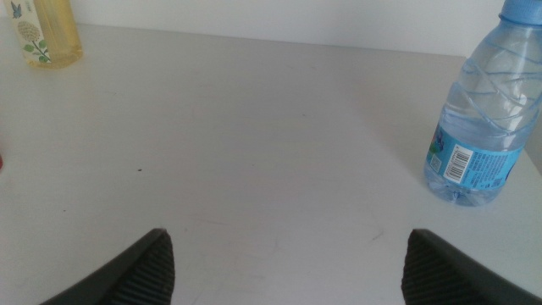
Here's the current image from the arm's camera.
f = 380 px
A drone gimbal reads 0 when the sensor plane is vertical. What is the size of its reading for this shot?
38 degrees
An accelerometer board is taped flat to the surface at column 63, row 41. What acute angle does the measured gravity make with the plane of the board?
0 degrees
